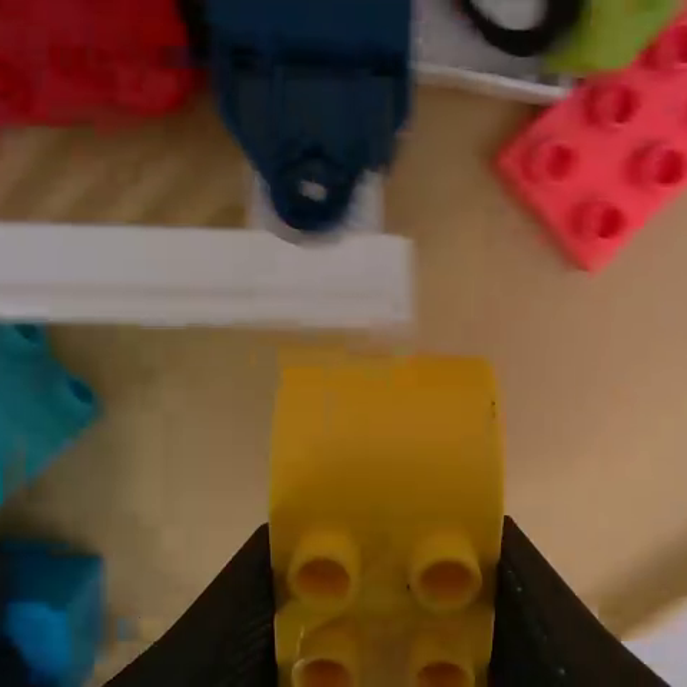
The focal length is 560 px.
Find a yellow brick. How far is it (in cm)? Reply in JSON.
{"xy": [388, 445], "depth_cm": 7.5}
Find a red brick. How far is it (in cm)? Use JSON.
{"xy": [663, 136], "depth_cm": 11.4}
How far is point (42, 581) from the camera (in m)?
0.128
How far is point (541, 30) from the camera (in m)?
0.099
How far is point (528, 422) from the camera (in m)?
0.139
